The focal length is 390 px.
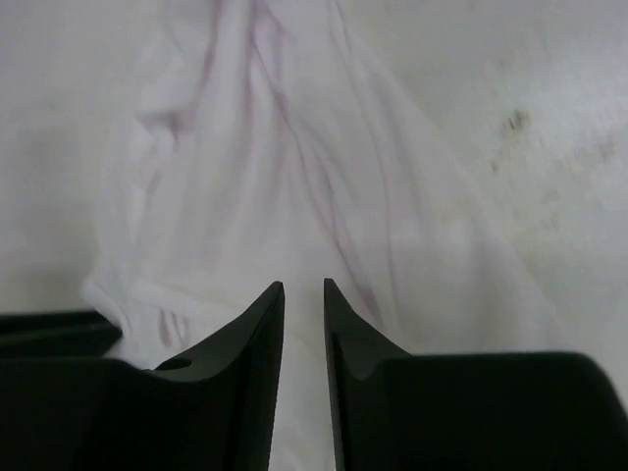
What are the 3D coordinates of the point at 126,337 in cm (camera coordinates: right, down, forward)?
(-12.9, 6.7, 26.0)

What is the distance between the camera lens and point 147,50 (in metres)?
0.250

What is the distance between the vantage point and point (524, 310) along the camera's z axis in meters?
0.155

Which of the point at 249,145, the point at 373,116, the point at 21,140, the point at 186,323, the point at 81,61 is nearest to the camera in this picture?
the point at 373,116

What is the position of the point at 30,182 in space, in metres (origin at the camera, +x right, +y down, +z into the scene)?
(-0.247, -0.049, 0.330)

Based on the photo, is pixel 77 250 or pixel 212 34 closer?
pixel 212 34

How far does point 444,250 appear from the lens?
16.9 cm

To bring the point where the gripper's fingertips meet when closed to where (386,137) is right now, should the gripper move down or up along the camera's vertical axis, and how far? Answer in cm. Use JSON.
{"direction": "up", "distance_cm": 6.6}

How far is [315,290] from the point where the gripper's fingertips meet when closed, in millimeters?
53

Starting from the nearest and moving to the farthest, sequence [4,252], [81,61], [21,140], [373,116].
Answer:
1. [373,116]
2. [81,61]
3. [21,140]
4. [4,252]

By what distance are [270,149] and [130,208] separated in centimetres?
12.2

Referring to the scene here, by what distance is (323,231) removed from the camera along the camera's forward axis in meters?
0.197

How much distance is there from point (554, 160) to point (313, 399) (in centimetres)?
16.0

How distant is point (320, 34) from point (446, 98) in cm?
7.2

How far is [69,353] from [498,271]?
0.253m

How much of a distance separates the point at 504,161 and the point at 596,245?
0.046m

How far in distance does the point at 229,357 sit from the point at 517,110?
14.4cm

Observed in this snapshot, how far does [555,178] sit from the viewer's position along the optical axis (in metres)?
0.147

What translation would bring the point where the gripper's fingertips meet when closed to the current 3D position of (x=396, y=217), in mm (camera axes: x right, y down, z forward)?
(42, -29, 29)

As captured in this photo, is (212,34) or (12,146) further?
(12,146)

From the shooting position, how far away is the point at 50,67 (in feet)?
1.001

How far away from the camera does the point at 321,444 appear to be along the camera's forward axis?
0.667 feet

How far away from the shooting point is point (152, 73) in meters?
0.249

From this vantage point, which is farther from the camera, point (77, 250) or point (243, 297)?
point (77, 250)

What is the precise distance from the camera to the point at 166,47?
0.793 ft

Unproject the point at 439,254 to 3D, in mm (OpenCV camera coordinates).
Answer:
(54, 7, 170)

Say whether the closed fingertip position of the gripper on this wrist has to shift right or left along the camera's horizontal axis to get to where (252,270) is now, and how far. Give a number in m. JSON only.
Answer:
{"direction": "left", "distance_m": 0.030}
